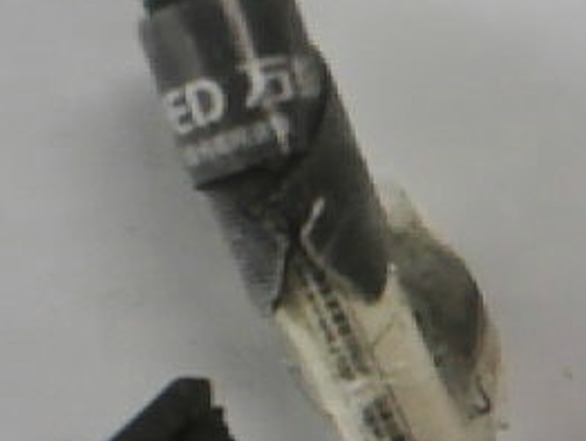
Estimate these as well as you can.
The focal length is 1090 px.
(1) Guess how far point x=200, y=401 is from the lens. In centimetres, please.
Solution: Point x=200, y=401 sits about 11.6 cm away.
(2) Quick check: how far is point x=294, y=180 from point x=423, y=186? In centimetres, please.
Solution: It's about 3.5 cm.
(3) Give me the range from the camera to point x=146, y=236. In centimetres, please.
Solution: That's 16.4 cm.
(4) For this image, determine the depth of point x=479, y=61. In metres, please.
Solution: 0.157 m.
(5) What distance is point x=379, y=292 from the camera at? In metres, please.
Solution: It's 0.140 m away.
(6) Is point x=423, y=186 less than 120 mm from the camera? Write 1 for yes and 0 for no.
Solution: 0
